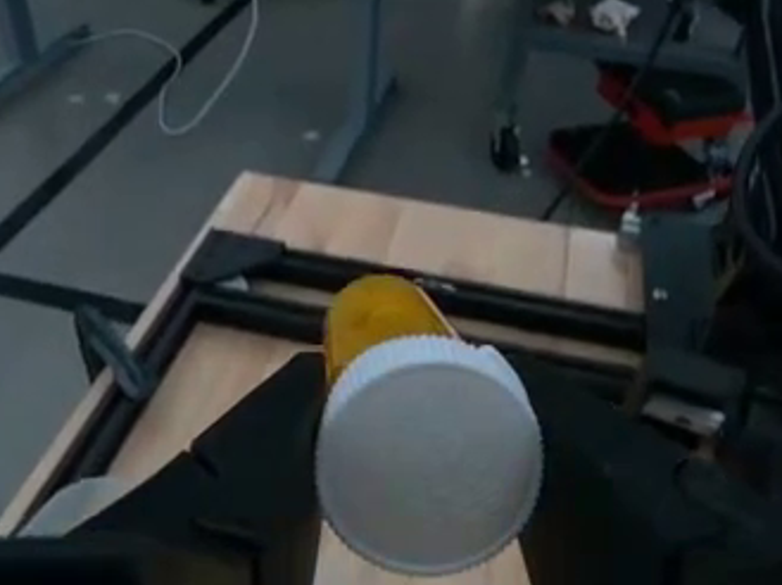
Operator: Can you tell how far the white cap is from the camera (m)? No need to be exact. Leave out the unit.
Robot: 0.08
